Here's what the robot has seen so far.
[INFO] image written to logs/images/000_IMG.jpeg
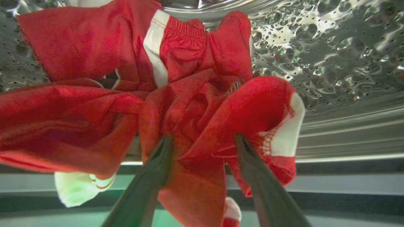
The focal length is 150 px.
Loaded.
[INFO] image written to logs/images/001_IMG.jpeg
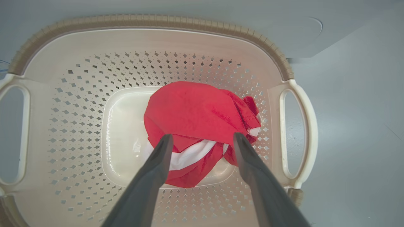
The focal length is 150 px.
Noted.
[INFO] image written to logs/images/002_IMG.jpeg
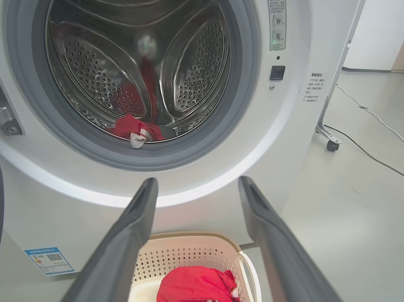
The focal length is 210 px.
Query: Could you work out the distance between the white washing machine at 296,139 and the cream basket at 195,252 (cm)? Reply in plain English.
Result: Roughly 30.2 cm.
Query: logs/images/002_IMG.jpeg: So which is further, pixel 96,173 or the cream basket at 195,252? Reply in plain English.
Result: I think the cream basket at 195,252.
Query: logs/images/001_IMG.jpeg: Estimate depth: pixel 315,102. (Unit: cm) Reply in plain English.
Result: 33.6 cm or so.
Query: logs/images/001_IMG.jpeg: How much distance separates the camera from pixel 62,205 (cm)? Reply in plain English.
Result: Close to 15.2 cm.
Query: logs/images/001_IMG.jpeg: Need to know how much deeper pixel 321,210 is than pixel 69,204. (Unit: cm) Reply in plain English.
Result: It's 18.2 cm deeper.
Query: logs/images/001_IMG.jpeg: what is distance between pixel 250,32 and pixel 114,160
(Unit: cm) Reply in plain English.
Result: Straight line: 24.5 cm.
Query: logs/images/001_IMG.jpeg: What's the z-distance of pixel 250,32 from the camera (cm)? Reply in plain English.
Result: The depth is 13.8 cm.
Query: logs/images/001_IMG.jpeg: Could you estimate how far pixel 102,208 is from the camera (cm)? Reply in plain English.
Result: I'd estimate 17.0 cm.
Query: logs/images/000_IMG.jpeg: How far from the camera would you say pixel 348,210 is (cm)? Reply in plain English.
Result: It's roughly 17.5 cm from the lens.
